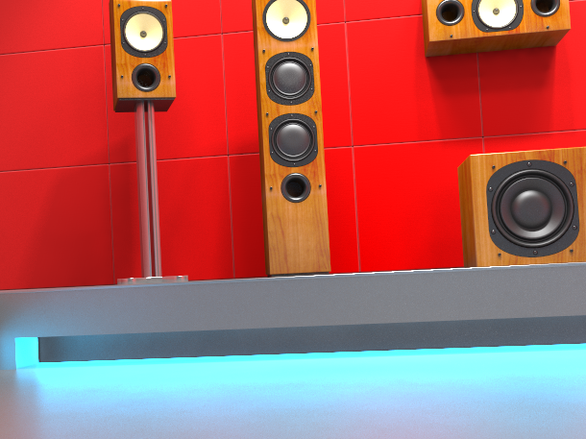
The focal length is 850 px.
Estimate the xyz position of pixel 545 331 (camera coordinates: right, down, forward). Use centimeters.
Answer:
(79, 35, 273)

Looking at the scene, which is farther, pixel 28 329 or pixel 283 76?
pixel 283 76

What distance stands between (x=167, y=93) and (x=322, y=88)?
2.43ft

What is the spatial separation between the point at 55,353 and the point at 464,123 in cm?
177

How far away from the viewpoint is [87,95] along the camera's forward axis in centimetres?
351

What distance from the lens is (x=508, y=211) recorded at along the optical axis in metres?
2.75

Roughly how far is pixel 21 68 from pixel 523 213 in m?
2.12

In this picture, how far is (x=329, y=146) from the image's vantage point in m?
3.41

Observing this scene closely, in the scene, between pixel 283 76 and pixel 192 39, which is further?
pixel 192 39

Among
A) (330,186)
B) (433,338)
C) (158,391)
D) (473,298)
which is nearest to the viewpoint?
(158,391)

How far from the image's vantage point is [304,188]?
288 cm

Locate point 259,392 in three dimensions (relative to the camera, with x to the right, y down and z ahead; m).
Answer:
(-0.08, 0.39, 1.92)

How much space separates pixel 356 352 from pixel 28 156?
5.47ft

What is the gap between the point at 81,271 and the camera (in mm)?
3465

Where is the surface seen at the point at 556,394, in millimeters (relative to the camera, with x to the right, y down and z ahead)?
(519, 346, 1726)

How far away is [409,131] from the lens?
3391mm

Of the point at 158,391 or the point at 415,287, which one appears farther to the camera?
the point at 415,287

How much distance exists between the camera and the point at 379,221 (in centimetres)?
338

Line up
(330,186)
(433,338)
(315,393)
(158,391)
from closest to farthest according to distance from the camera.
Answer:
(315,393)
(158,391)
(433,338)
(330,186)

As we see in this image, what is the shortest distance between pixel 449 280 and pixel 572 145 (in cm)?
108

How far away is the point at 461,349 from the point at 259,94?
1.07 metres

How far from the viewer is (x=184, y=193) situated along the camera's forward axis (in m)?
3.45

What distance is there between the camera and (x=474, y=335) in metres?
2.75
